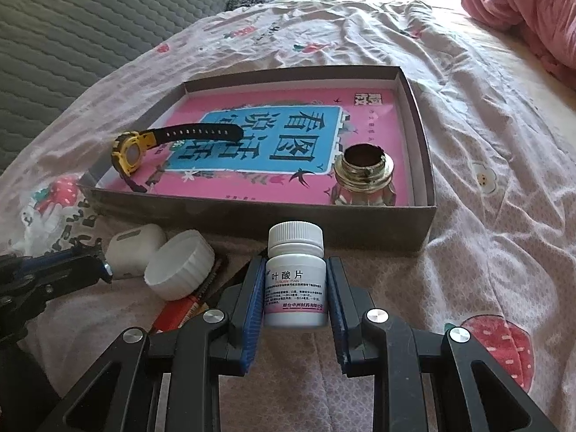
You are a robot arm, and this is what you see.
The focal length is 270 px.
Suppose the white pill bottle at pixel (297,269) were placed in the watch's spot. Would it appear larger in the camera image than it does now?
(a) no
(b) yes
(a)

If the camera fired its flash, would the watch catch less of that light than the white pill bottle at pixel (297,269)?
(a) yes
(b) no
(a)

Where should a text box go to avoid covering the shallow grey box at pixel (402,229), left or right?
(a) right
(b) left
(b)

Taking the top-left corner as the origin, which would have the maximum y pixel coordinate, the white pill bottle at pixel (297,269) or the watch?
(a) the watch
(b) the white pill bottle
(b)

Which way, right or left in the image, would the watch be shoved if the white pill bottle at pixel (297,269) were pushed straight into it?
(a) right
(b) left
(b)

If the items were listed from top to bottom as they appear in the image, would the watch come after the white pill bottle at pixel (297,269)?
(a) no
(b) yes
(a)

